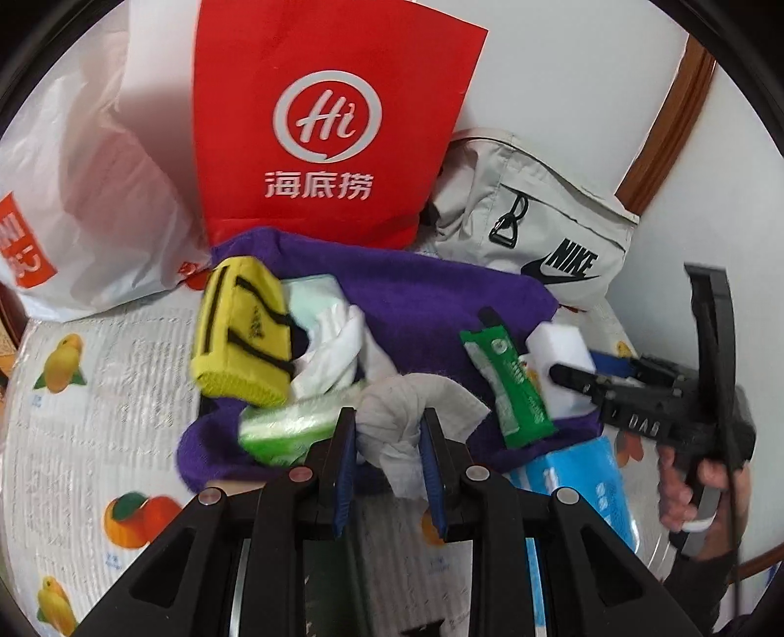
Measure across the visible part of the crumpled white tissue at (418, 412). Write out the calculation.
Physical size ≈ 4.9 cm
Edges: (379, 469), (443, 377)
Apparent size = √((443 − 379)² + (469 − 377)²) = 112 px
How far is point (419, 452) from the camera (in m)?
0.12
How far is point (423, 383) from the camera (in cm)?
12.9
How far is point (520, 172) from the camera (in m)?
0.26
